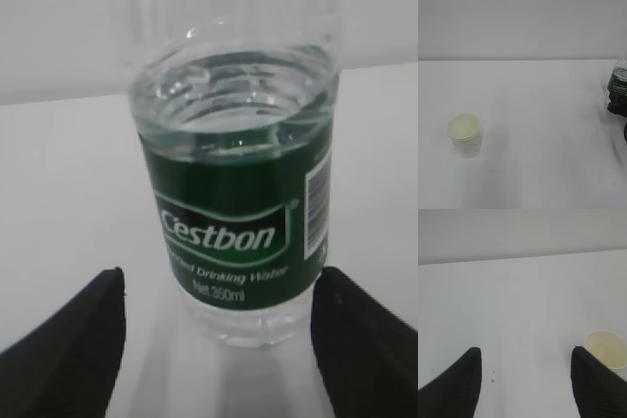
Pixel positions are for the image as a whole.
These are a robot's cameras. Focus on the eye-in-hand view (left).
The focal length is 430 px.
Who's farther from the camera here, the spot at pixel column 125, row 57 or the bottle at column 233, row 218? the spot at pixel column 125, row 57
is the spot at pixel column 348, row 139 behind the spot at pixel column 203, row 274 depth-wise yes
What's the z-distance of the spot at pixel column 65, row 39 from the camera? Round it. 14 in
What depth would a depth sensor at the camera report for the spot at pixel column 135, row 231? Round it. 9 in
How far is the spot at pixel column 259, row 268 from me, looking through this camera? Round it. 5 in
